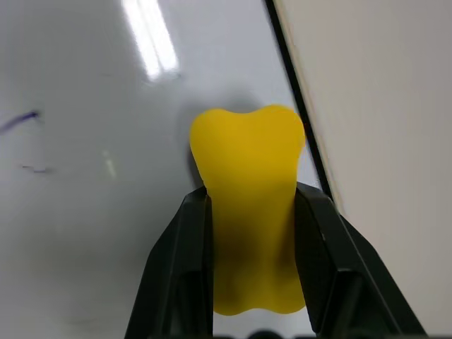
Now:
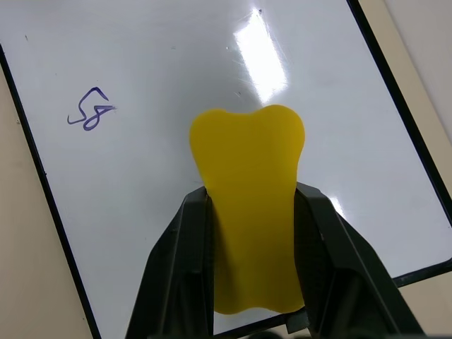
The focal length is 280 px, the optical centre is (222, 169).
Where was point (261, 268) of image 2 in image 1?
moved
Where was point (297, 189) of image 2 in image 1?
on the gripper
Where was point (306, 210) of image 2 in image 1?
on the gripper
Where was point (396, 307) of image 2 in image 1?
on the gripper
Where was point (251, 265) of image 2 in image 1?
moved
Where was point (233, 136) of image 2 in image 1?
moved
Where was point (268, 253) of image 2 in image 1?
moved
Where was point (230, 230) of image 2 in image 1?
moved
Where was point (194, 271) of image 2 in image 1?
on the gripper
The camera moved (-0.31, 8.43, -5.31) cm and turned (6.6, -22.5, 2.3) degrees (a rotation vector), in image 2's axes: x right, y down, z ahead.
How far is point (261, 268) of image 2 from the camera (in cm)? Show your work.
Match in image 1: it moved, so can't triangulate
Depth by eye ≈ 8.3 cm
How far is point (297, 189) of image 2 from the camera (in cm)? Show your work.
Match in image 1: it moves with the camera, so can't triangulate
Depth by eye ≈ 8.4 cm
